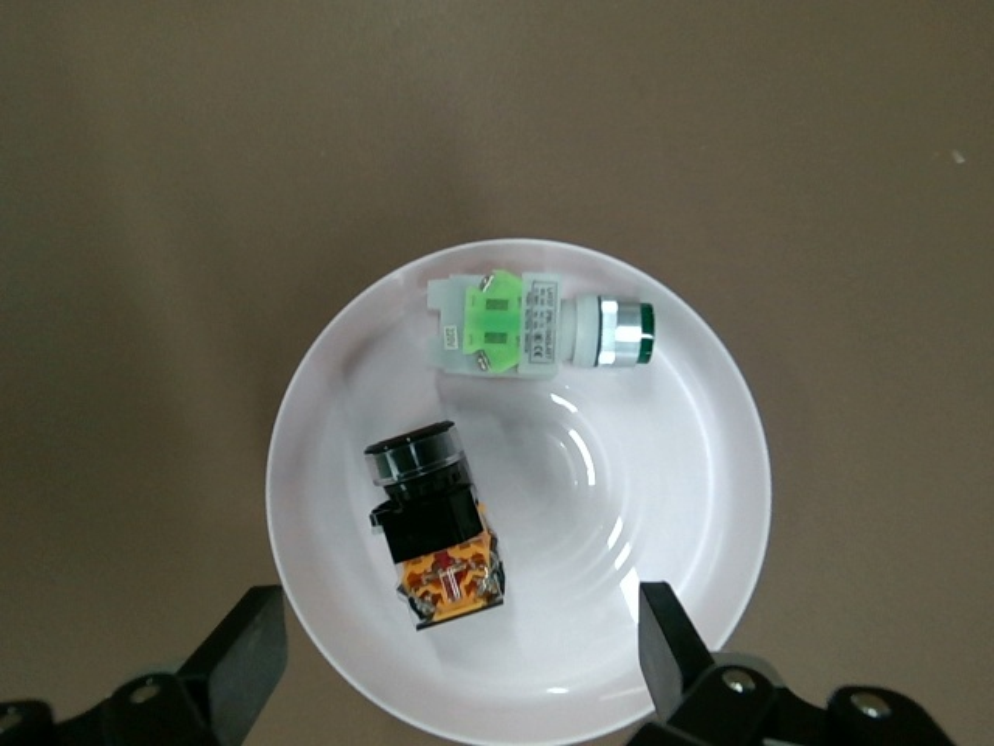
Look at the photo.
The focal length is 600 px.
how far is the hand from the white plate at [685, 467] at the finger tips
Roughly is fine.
approx. 4 in
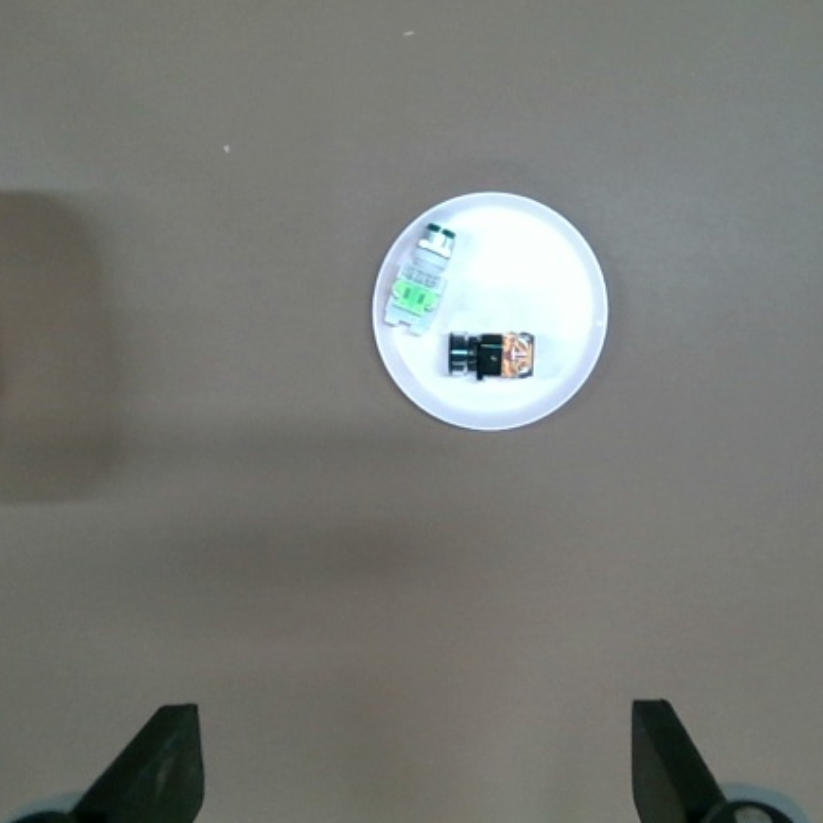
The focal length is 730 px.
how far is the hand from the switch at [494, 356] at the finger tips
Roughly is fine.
approx. 17 in
